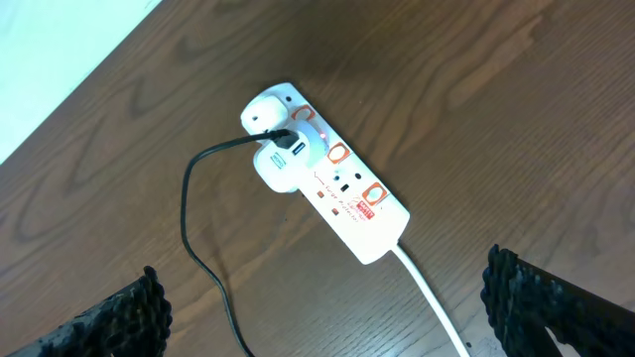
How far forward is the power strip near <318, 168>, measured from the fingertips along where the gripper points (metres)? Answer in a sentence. The approach depth from the fingertips to the power strip near <318, 168> is about 0.226 m.
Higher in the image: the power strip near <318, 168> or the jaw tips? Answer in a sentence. In the image, the power strip near <318, 168> appears higher than the jaw tips.
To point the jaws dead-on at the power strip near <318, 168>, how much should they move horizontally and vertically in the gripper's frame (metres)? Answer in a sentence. The alignment correction needed for the power strip near <318, 168> in the gripper's own frame is 0.003 m right and 0.055 m down.
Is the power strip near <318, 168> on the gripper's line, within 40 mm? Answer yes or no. no
